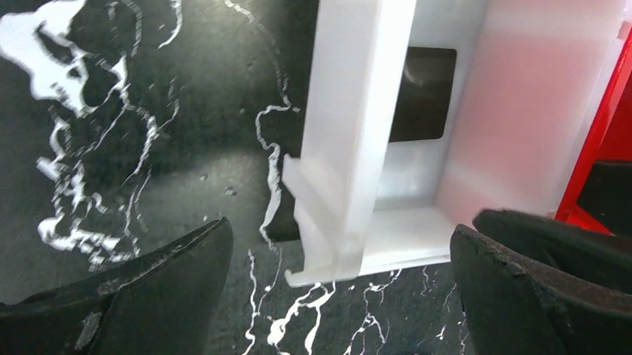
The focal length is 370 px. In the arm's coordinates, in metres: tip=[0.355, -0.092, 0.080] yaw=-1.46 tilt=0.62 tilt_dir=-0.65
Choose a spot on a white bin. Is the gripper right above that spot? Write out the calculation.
White bin: pixel (534, 27)
Where the gripper would land: (338, 225)
Error right in the image: about 0.124 m
Error up in the image: about 0.071 m
Image right, in the arm's axes = (cos(yaw), sin(yaw)) = (cos(-1.46), sin(-1.46)) = (0.111, -0.994)
Image up, in the arm's axes = (-sin(yaw), cos(yaw)) = (0.994, 0.111)
Move = error right * image right + error up * image up = 0.124 * (0.111, -0.994) + 0.071 * (0.994, 0.111) = (0.084, -0.115) m
Target = tip + move = (0.355, -0.092) + (0.084, -0.115) = (0.439, -0.207) m
Distance to move = sqrt(0.084^2 + (-0.115)^2) = 0.142 m
Lined up (within 0.02 m)? 0.142 >= 0.02, so no
